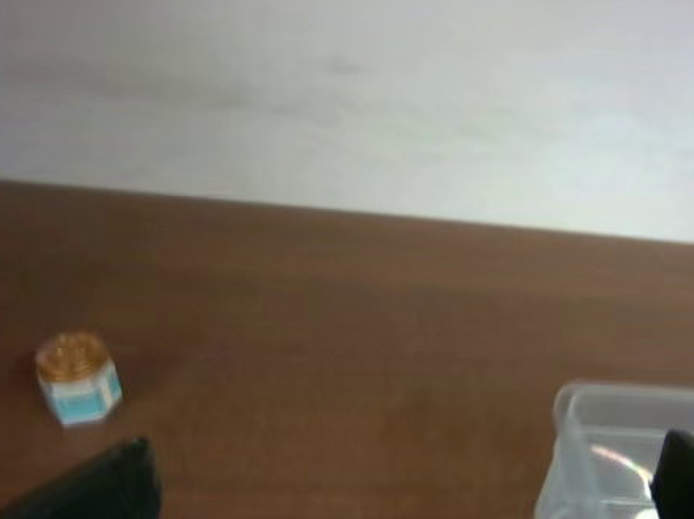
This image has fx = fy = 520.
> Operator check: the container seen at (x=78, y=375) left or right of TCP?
Left.
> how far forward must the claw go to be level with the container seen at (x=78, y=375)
About 0.190 m.
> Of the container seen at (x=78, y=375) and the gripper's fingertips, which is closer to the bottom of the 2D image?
The gripper's fingertips.
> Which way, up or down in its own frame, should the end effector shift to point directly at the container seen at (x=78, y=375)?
Down.
